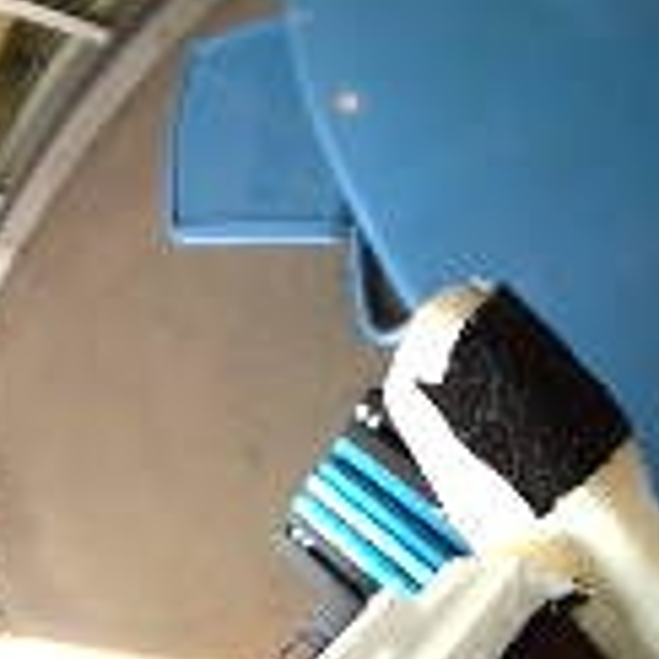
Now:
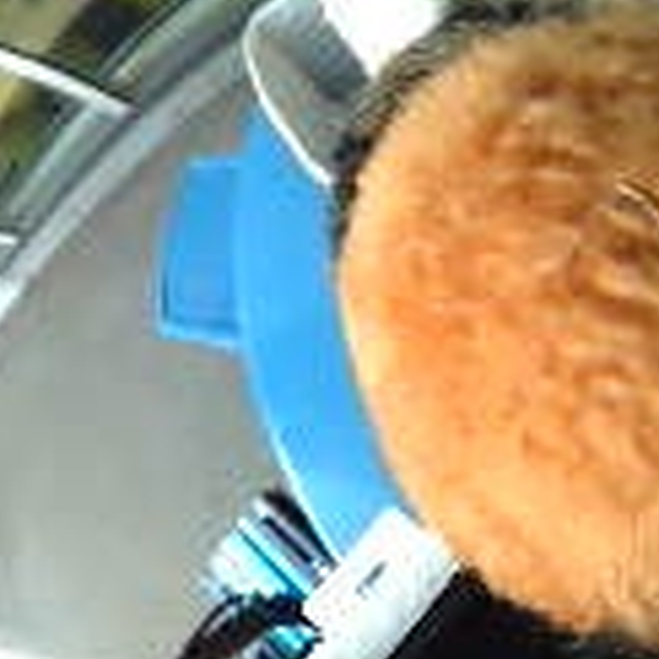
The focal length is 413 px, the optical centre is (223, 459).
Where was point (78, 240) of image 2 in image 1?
[68, 192]
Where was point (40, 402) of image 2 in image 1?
[47, 370]
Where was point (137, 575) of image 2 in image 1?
[171, 546]
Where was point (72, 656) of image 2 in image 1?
[109, 638]
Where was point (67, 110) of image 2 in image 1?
[44, 57]
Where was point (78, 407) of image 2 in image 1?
[88, 369]
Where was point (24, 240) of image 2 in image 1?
[12, 200]
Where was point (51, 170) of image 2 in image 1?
[32, 119]
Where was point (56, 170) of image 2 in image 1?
[37, 118]
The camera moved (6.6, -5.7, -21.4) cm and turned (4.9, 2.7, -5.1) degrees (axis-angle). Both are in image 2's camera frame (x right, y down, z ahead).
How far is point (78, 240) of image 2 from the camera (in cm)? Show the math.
In image 1: (68, 192)
Lens distortion: too large to triangulate
Estimated depth ≈ 211.5 cm
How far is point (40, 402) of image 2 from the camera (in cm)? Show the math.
In image 1: (47, 370)
Lens distortion: too large to triangulate
Estimated depth ≈ 247.1 cm
